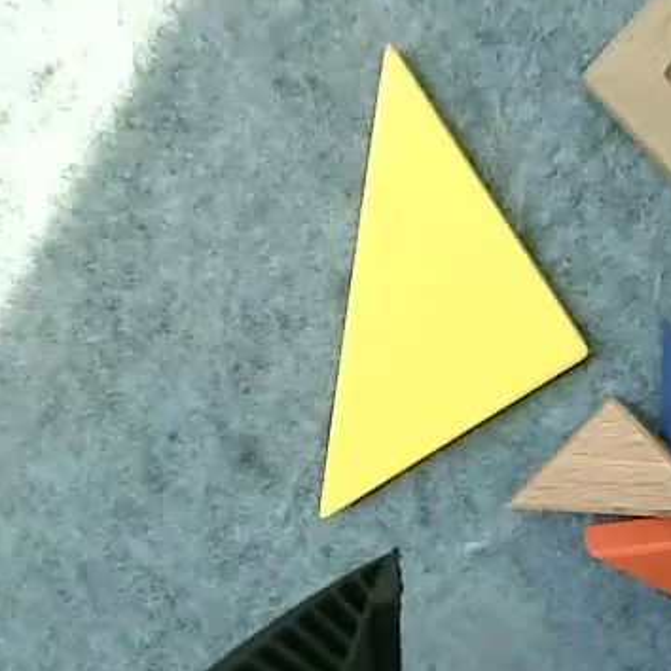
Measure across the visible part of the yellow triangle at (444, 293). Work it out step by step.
True size ≈ 4.1 cm
Opposite edges: (352, 281), (564, 310)
Size in pixels = sqrt((564 - 352)^2 + (310 - 281)^2) = 214 px
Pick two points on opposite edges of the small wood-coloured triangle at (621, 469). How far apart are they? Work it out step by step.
True size ≈ 2.2 cm
Opposite edges: (619, 514), (626, 408)
Size in pixels = sqrt((626 - 619)^2 + (514 - 408)^2) = 106 px
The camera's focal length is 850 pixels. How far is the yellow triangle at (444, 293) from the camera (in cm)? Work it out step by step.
Distance = focal length * true size / size in pixels = 850 * 4.1 / 214 = 16.3 cm
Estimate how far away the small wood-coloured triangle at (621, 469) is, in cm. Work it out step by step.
Distance = focal length * true size / size in pixels = 850 * 2.2 / 106 = 17.6 cm
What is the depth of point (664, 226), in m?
0.166
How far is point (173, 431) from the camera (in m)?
0.185
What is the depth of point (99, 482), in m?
0.190
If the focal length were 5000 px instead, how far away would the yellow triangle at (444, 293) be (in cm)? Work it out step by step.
Distance = focal length * true size / size in pixels = 5000 * 4.1 / 214 = 95.8 cm
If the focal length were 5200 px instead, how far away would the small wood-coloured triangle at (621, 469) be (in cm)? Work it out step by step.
Distance = focal length * true size / size in pixels = 5200 * 2.2 / 106 = 107.9 cm
